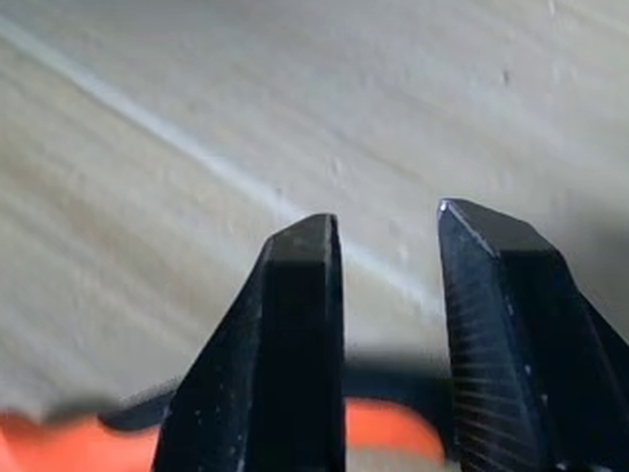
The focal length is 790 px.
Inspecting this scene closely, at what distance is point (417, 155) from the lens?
0.512 ft

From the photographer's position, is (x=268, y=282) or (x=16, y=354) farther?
(x=16, y=354)

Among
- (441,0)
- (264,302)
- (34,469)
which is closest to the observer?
(264,302)

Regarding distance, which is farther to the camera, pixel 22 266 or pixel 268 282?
pixel 22 266

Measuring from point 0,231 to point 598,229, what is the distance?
117 millimetres

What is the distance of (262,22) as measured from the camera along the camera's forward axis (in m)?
0.169

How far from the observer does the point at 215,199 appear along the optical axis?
155 millimetres

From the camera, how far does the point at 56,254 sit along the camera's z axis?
15.4 centimetres

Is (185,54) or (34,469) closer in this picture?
(34,469)

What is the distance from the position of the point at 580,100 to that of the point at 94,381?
0.361 feet

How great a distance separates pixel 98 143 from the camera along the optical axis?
161 mm

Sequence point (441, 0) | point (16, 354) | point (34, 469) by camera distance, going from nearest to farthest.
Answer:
point (34, 469), point (16, 354), point (441, 0)

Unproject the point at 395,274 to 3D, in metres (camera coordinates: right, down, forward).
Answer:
(0.015, 0.007, 0.147)

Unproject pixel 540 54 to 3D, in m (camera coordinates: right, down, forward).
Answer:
(0.048, -0.038, 0.163)

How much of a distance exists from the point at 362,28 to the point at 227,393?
11.5cm

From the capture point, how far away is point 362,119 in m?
0.159

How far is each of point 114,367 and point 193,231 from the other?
0.030m

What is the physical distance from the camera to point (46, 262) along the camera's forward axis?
0.153 m

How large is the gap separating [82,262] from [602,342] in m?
0.107

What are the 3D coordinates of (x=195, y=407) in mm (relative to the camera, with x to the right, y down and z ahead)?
(-11, 15, 70)

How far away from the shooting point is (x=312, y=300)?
0.249 feet

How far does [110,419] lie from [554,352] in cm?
8.5

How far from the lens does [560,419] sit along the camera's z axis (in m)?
0.064
